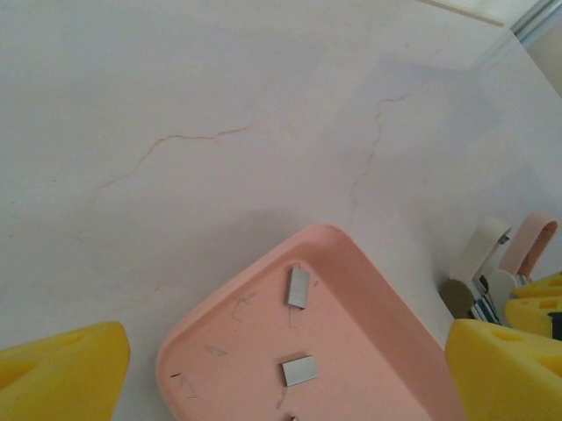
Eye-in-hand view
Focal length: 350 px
Where do I need to move, side to side and up and down, to be pointing at the pink tray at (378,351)? Report lengths in cm. Tell me briefly.

Translate 6.2cm to the right and 11.2cm down.

Could you tell me how far to the left or right the staples is from the fingers? Report lengths in cm. Tell me briefly.

It comes to 0.9cm to the right.

Would the hand remain short of the pink tray following a 16cm forward move along its axis? (yes/no)

no

